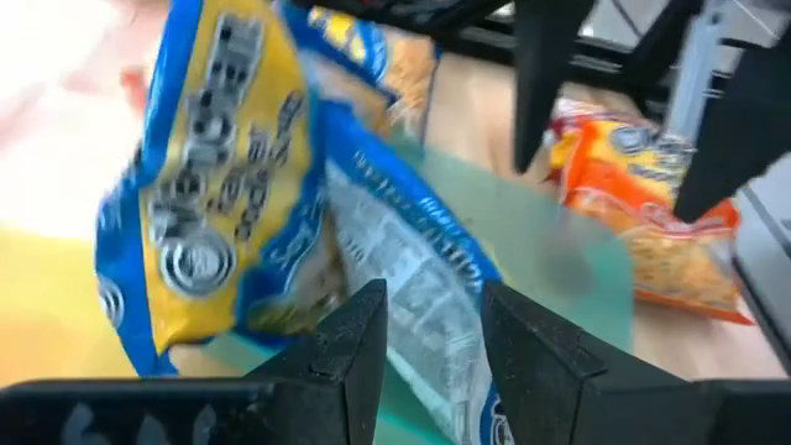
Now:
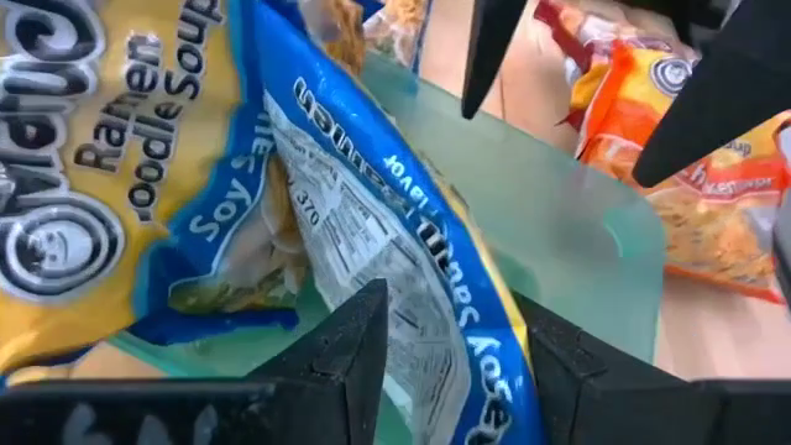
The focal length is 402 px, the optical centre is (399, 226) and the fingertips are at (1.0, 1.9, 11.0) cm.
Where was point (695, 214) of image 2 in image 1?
[662, 248]
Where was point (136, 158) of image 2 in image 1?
[244, 205]
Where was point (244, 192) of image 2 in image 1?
[307, 233]
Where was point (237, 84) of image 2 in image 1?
[307, 156]
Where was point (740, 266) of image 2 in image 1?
[708, 291]
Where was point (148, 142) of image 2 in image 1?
[252, 194]
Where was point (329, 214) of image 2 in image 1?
[372, 250]
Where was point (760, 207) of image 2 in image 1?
[717, 241]
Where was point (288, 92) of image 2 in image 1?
[348, 155]
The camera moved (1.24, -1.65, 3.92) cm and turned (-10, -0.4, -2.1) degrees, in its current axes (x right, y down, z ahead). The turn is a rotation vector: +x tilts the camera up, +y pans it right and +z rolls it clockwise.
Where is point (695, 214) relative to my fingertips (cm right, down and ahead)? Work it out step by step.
In image 1: (662, 248)
Lens distortion: small
Corrected for the turn = (662, 248) rotated by (10, 0.4, 2.1) degrees = (667, 187)
Disparity in x = 667 − 695 = -28 px
Pixels from centre = 667 − 399 = 268 px
Depth = (focal length × move right − pixels from centre × move ahead) ÷ disparity = (402 × 1.24 − 268 × 3.92) ÷ (-28) = (498.48 − 1050.56) ÷ (-28) = -552.08 ÷ (-28) = 19.7 cm
Right of the camera ≈ 14.7 cm
Down from the camera ≈ -0.6 cm
From the fingertips = (right, down, depth) − fingertips = (14.7, -0.6, 19.7) − (1.0, 1.9, 11.0) = (13.7, -2.5, 8.7) cm
Between the fingers? no
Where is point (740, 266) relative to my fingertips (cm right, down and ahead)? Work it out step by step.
In image 1: (708, 291)
Lens distortion: small
Corrected for the turn = (708, 291) rotated by (10, 0.4, 2.1) degrees = (706, 232)
Disparity in x = 706 − 740 = -34 px
Pixels from centre = 706 − 399 = 307 px
Depth = (focal length × move right − pixels from centre × move ahead) ÷ disparity = (402 × 1.24 − 307 × 3.92) ÷ (-34) = (498.48 − 1203.44) ÷ (-34) = -704.96 ÷ (-34) = 20.7 cm
Right of the camera ≈ 17.9 cm
Down from the camera ≈ 2.1 cm
From the fingertips = (right, down, depth) − fingertips = (17.9, 2.1, 20.7) − (1.0, 1.9, 11.0) = (16.9, 0.2, 9.7) cm
Between the fingers? no
